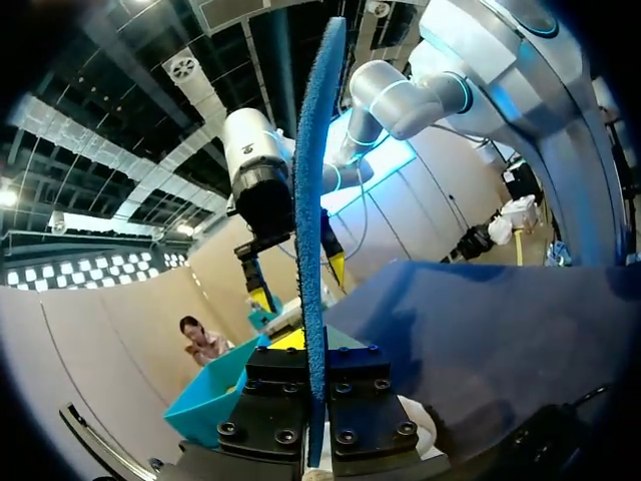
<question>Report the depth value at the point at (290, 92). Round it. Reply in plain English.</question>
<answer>The point at (290, 92) sits about 4.5 m away.</answer>
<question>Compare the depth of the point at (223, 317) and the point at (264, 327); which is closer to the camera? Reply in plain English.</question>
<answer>Going with the point at (264, 327).</answer>
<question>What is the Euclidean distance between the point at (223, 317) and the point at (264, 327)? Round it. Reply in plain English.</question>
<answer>I get 1.0 m.</answer>
